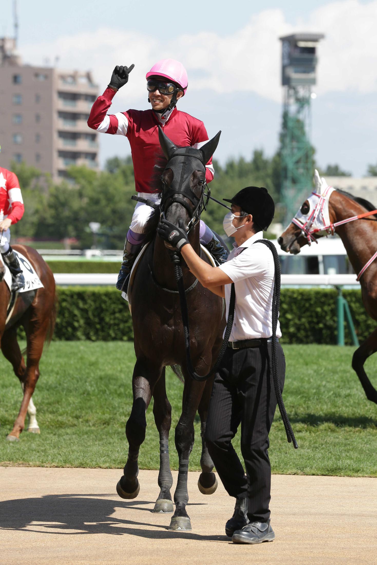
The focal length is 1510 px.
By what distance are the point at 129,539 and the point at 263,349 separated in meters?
1.34

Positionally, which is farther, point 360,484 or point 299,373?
point 299,373

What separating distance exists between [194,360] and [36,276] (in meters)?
7.27

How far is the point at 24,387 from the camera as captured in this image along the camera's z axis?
16.7 meters

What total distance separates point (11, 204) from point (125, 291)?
4517 millimetres

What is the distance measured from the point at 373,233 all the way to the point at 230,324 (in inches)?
304

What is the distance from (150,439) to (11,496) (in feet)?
14.2

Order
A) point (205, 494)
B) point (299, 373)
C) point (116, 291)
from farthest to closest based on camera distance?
point (116, 291) → point (299, 373) → point (205, 494)

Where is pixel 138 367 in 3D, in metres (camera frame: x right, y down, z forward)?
(-0.32, 0.54, 9.62)

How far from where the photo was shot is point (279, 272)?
28.5 ft

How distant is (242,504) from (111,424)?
8.08 meters

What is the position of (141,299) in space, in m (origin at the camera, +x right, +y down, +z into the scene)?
(-0.30, 0.11, 9.73)

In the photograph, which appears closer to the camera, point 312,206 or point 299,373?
point 312,206

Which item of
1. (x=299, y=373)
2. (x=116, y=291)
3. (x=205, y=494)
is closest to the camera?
(x=205, y=494)

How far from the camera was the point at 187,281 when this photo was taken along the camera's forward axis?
31.3 feet

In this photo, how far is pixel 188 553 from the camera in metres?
8.02

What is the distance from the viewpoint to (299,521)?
939cm

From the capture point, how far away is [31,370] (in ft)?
54.9

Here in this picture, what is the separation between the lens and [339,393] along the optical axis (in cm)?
1836

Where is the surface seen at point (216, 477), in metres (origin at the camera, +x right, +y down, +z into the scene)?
(0.24, 1.65, 12.77)

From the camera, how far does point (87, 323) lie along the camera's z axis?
28.5 m

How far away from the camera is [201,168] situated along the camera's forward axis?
9.11 m

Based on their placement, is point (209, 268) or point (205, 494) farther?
point (205, 494)
